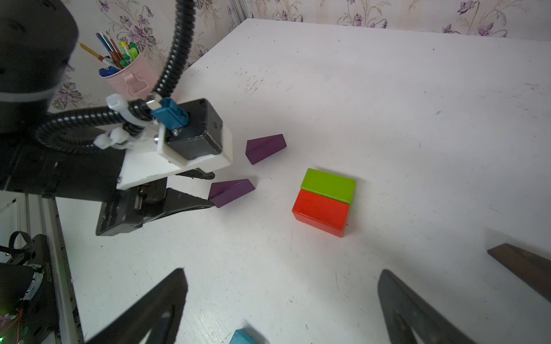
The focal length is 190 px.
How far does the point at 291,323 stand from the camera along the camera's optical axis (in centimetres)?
19.8

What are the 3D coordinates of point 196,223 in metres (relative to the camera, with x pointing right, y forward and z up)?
(-0.120, 0.291, -0.074)

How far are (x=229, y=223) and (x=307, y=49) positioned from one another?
409 millimetres

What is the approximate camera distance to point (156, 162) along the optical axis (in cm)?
14.7

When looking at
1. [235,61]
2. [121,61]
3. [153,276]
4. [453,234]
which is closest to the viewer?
[453,234]

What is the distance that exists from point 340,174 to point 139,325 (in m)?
0.248

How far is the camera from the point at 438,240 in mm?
201

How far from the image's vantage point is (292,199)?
0.269 meters

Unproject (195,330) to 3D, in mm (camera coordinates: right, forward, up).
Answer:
(-92, 219, -169)

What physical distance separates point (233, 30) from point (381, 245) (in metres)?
0.719

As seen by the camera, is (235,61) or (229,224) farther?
(235,61)

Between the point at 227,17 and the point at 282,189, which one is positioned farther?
the point at 227,17

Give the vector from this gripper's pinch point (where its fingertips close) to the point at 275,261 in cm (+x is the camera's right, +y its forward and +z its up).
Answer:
(-0.2, 13.8, -5.2)

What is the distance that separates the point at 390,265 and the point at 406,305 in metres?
0.152

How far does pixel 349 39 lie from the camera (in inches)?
17.10

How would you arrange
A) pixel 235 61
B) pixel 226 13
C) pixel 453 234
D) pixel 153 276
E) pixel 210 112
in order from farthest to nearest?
pixel 226 13
pixel 235 61
pixel 153 276
pixel 453 234
pixel 210 112

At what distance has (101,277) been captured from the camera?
0.290 m

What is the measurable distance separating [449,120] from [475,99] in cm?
5.2

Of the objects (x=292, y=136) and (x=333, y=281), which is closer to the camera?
(x=333, y=281)

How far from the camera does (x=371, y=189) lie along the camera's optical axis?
24.7 cm

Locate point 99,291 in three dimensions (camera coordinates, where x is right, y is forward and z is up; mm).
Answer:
(-256, 279, -163)

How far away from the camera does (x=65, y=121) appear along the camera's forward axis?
11.3 centimetres

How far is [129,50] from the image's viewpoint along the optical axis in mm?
424

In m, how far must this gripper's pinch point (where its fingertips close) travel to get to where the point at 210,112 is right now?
0.106

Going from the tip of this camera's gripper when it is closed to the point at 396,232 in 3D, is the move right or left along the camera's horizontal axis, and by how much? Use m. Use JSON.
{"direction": "right", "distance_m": 0.132}

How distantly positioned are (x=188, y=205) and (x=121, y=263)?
198 millimetres

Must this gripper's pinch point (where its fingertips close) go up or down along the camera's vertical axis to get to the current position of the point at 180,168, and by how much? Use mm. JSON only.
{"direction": "up", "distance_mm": 52}
